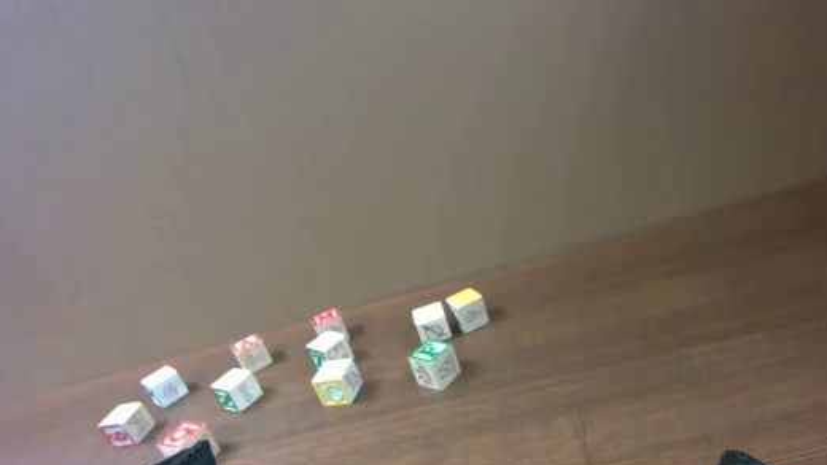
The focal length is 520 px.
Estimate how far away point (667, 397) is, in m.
0.36
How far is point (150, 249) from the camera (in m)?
0.60
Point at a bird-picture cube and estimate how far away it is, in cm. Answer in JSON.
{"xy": [237, 389], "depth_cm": 49.3}
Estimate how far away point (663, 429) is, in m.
0.34
